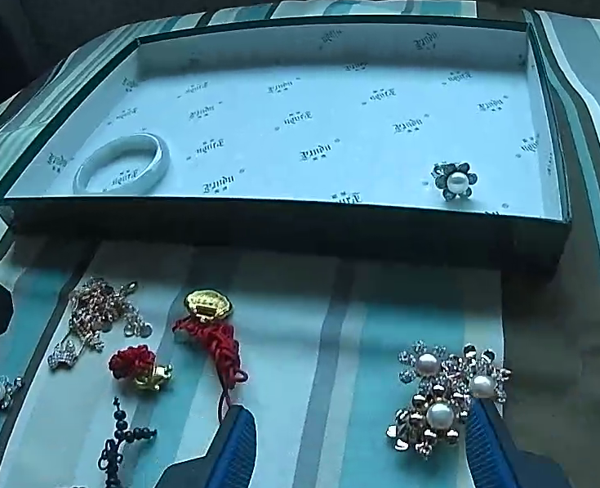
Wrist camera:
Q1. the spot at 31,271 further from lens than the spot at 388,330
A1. yes

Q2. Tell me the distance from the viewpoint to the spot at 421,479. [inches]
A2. 6.3 in

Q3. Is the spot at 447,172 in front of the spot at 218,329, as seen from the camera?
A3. no

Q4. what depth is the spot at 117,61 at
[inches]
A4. 15.5 in

